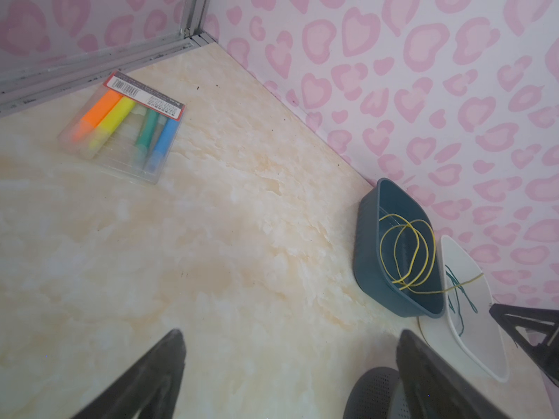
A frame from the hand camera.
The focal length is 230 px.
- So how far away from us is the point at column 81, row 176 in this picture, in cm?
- The depth is 25.8 centimetres.
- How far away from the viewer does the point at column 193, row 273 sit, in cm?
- The depth is 27.0 centimetres.
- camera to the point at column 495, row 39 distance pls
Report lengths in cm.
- Approximately 38.0 centimetres.
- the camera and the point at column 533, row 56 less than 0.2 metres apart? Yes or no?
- no
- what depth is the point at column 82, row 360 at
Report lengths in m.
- It's 0.196 metres away.
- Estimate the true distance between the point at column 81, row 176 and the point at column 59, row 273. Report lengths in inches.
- Straight line: 3.9 inches.
